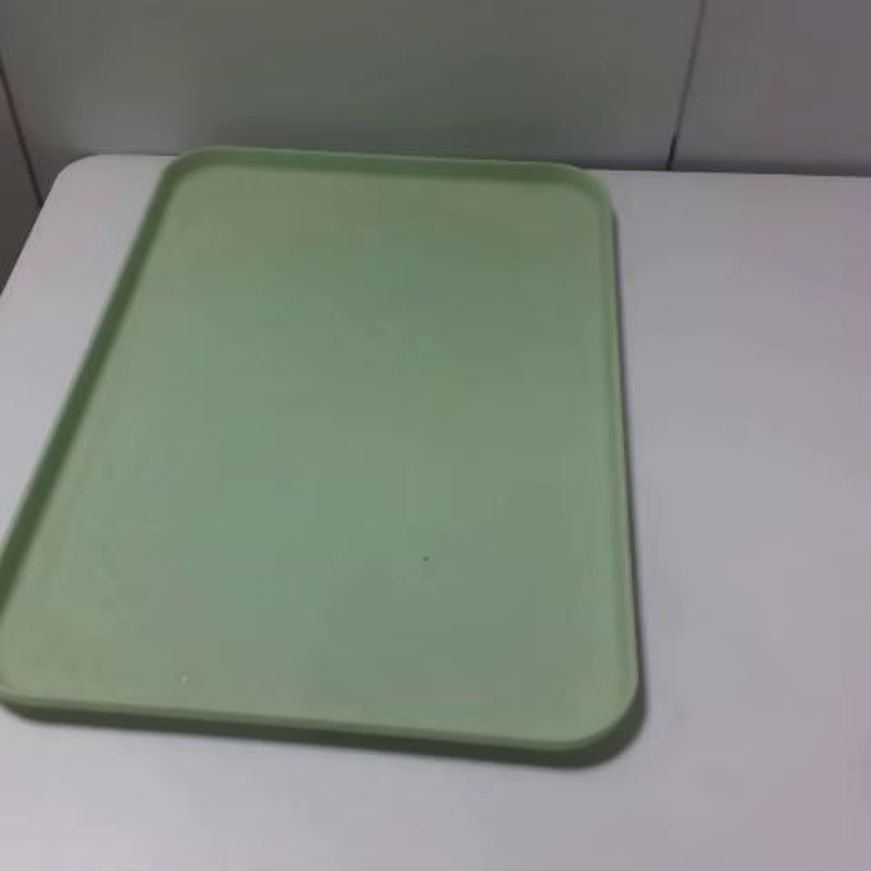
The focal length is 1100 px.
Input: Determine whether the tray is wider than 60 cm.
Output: no
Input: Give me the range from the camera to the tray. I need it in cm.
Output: 50.3 cm, roughly.
